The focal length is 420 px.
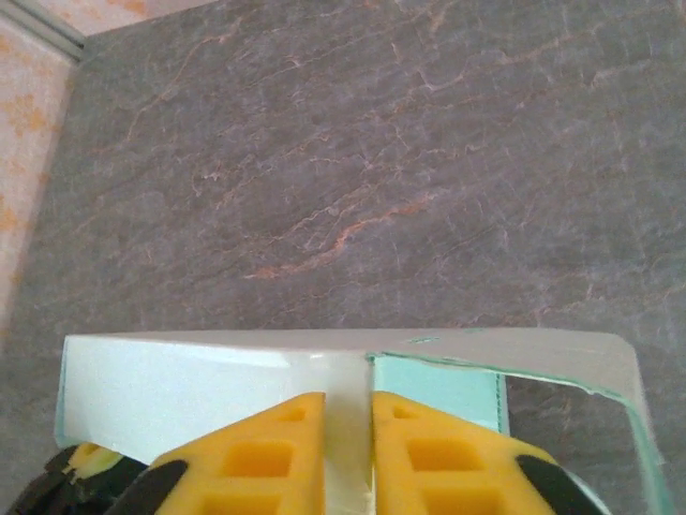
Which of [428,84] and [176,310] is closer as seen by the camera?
[428,84]

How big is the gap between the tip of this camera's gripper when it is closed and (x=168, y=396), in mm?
67

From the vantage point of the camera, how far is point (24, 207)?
558 millimetres

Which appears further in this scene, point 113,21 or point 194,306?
point 113,21

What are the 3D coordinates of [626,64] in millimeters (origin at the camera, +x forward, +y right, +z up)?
(281, 189, 128)

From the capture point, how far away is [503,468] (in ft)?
0.200

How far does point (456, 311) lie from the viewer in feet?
0.969

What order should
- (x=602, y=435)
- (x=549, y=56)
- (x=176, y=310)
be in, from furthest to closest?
(x=176, y=310) > (x=549, y=56) > (x=602, y=435)

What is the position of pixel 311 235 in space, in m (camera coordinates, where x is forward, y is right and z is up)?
(0.359, -0.031, 0.016)

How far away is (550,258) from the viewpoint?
0.907 ft

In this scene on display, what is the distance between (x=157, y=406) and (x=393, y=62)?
328 millimetres

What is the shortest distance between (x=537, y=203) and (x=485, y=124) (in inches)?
2.88

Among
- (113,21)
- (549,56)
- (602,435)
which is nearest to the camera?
(602,435)

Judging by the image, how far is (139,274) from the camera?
0.439 metres

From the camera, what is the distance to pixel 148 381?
0.137 m

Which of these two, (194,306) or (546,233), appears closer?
(546,233)

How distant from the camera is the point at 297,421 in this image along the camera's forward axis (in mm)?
80

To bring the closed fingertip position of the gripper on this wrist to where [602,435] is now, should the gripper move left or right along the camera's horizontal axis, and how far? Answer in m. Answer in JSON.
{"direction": "right", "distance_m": 0.150}

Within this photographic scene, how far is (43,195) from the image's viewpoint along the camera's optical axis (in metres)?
0.550

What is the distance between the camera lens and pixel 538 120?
0.298 meters

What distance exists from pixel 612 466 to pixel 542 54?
27.9 cm

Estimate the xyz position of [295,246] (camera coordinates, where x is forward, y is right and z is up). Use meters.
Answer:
(0.364, -0.045, 0.007)

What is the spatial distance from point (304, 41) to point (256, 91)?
0.068 metres

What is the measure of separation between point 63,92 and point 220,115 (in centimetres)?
32.4

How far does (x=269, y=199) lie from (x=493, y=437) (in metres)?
0.341

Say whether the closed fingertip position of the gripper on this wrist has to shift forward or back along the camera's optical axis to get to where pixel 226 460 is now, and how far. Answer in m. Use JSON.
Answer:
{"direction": "back", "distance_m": 0.025}

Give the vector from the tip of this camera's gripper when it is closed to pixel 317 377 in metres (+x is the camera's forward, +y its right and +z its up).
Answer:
(0.003, -0.007, 0.007)
